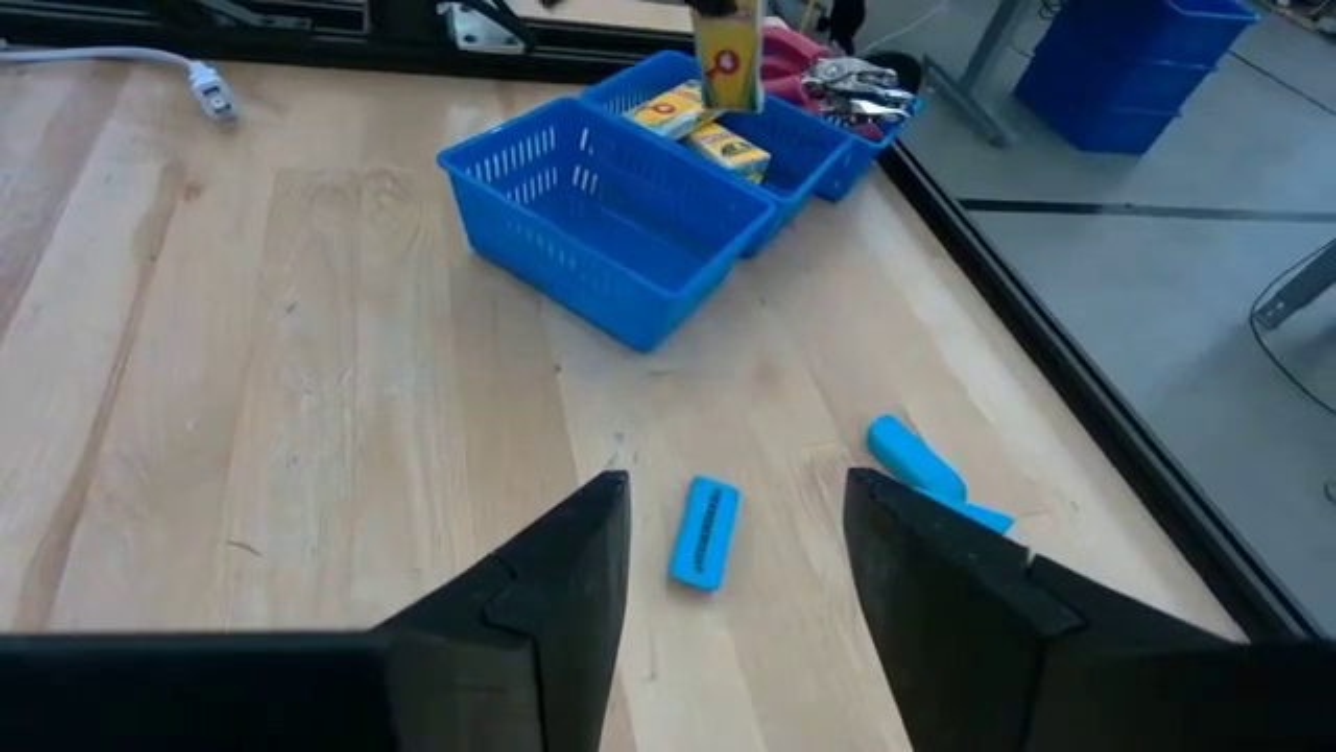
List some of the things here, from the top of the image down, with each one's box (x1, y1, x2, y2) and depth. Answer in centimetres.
1. blue plastic object: [1015, 0, 1257, 155], 266.9 cm
2. pink plastic object: [762, 25, 883, 140], 49.8 cm
3. blue plastic basket: [1019, 36, 1213, 113], 274.1 cm
4. blue plastic basket: [582, 52, 854, 257], 47.1 cm
5. blue plastic basket: [1015, 75, 1179, 155], 277.1 cm
6. yellow crayon box: [626, 79, 714, 140], 43.9 cm
7. blue plastic basket: [438, 98, 774, 351], 43.4 cm
8. blue plastic basket: [816, 98, 923, 201], 46.0 cm
9. yellow crayon box: [687, 123, 770, 184], 43.5 cm
10. blue rectangular eraser: [866, 416, 967, 503], 34.1 cm
11. blue rectangular eraser: [670, 476, 741, 591], 28.4 cm

